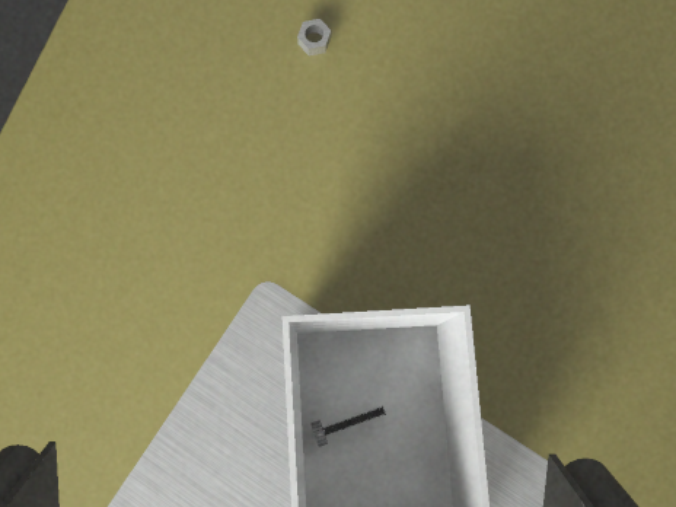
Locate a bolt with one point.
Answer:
(343, 424)

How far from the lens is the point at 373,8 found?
1.502ft

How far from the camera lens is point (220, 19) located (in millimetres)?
455

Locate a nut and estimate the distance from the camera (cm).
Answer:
(313, 28), 44.8 cm

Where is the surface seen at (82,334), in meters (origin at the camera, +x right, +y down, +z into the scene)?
(-0.158, 0.050, 0.417)

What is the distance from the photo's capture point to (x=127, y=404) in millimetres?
410

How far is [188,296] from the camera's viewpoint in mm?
422

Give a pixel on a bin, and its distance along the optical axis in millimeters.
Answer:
(392, 466), 402 millimeters

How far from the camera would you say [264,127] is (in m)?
0.44

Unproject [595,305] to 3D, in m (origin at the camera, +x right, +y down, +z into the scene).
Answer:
(0.156, 0.031, 0.424)

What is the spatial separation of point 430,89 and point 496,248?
4.39 inches

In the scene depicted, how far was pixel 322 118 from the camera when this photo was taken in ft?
1.46

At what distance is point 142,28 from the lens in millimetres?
453

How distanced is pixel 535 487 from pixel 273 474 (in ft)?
0.50

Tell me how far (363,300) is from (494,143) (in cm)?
13.1

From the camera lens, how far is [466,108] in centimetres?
44.6
